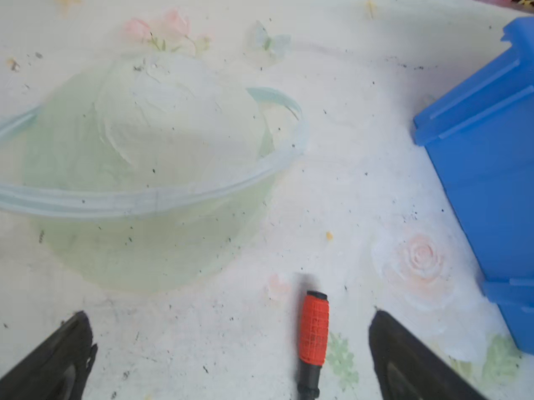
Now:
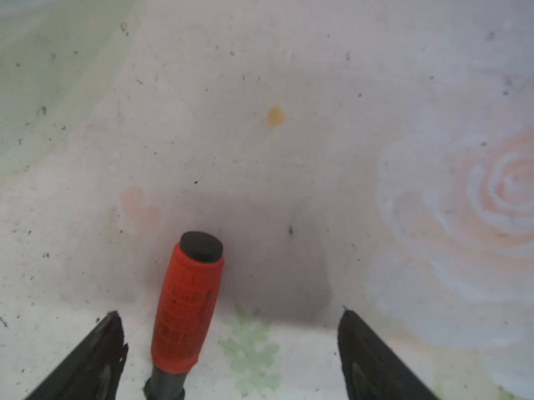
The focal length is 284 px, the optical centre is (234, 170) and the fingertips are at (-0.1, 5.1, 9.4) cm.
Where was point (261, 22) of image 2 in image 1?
[316, 198]
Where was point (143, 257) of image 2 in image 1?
[282, 311]
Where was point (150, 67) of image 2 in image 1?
[276, 218]
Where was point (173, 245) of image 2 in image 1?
[297, 301]
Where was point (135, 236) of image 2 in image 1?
[277, 300]
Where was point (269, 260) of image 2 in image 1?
[339, 304]
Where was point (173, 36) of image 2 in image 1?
[284, 205]
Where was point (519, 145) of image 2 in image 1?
[415, 240]
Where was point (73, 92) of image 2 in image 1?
[243, 230]
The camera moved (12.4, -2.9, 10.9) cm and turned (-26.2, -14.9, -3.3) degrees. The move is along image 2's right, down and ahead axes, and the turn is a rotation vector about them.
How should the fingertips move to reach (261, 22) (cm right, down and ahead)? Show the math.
Match in image 1: (316, 198)
Lens distortion: small
Without the rotation = (316, 198) rotated by (26.2, 14.9, 3.3) degrees = (416, 66)
Parallax in x = 416 − 261 = 155 px
Pixels from centre = 416 − 234 = 182 px
Depth = (focal length × move right − pixels from centre × move ahead) ÷ parallax = (284 × 12.4 − 182 × 10.9) ÷ 155 = (3521.6 − 1983.8) ÷ 155 = 1537.8 ÷ 155 = 9.9 cm
Right of the camera ≈ 1.0 cm
Down from the camera ≈ -4.8 cm
Offset = (right, down, depth) − fingertips = (1.0, -4.8, 9.9) − (-0.1, 5.1, 9.4) = (1.1, -9.9, 0.5) cm
Between the fingers? no
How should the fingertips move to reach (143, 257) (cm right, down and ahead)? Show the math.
Match in image 1: (282, 311)
Lens distortion: small
Without the rotation = (282, 311) rotated by (26.2, 14.9, 3.3) degrees = (350, 180)
Parallax in x = 350 − 143 = 207 px
Pixels from centre = 350 − 234 = 116 px
Depth = (focal length × move right − pixels from centre × move ahead) ÷ parallax = (284 × 12.4 − 116 × 10.9) ÷ 207 = (3521.6 − 1264.4) ÷ 207 = 2257.2 ÷ 207 = 10.9 cm
Right of the camera = (x − centre x) × depth ÷ focal length = (143 − 234) × 10.9 ÷ 284 = -3.5 cm
Down from the camera = (y − centre y) × depth ÷ focal length = (257 − 170) × 10.9 ÷ 284 = 3.3 cm
Offset = (right, down, depth) − fingertips = (-3.5, 3.3, 10.9) − (-0.1, 5.1, 9.4) = (-3.4, -1.8, 1.5) cm
Between the fingers? no
